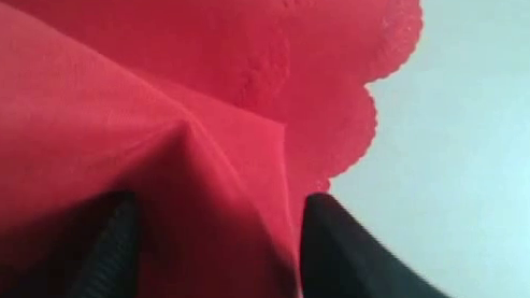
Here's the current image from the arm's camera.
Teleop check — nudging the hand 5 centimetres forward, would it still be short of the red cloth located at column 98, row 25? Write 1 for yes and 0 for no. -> 0
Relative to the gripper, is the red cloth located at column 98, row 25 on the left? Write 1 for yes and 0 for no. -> 1
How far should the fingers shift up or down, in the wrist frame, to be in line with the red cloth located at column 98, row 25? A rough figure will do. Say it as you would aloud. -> four centimetres up
